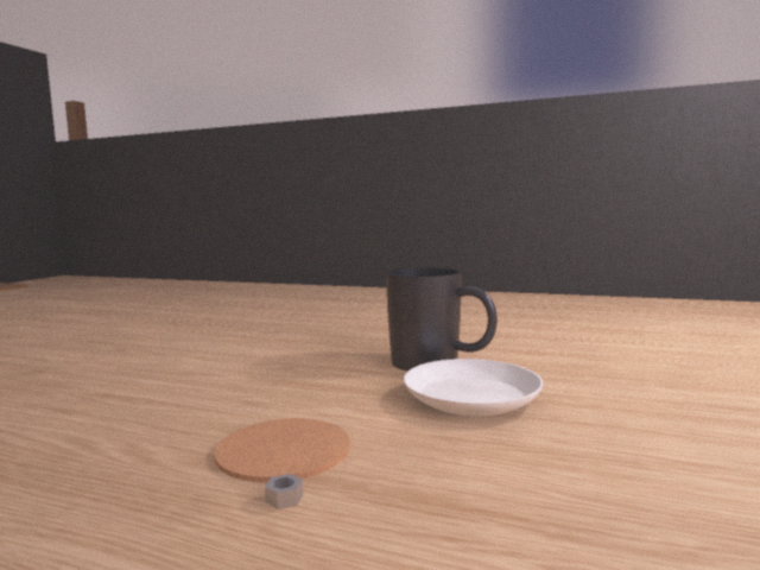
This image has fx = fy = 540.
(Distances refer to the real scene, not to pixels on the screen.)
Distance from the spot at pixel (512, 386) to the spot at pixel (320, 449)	202 millimetres
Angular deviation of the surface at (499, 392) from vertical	90°
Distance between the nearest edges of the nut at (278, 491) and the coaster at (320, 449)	10 millimetres
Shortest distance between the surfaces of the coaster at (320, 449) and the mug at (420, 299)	151 millimetres
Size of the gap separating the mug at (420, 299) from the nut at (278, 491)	241 millimetres
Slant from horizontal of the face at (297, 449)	0°
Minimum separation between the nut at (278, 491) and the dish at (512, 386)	140 millimetres
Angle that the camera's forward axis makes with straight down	82°
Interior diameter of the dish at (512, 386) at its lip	115 millimetres
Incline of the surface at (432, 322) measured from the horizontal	88°
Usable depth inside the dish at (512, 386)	15 millimetres
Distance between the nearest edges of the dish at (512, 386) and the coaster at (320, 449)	71 millimetres
